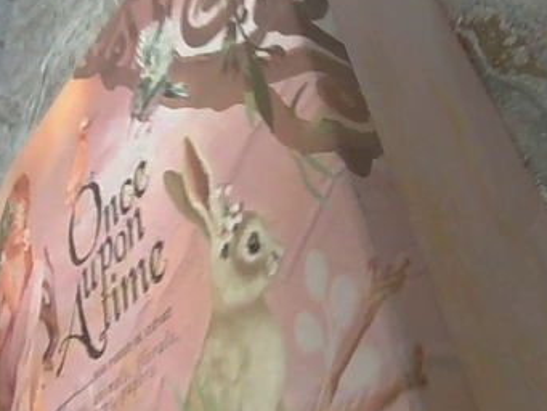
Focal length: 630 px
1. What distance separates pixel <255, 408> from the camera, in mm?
Roughly 122 mm.
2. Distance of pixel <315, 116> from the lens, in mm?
Pixel <315, 116> sits about 125 mm away.
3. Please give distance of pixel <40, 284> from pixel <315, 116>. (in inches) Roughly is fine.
roughly 6 in
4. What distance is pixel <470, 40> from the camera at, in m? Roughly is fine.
It's roughly 0.20 m from the lens.
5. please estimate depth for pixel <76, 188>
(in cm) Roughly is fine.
It's about 22 cm away.
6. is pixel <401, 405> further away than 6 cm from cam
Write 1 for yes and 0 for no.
1
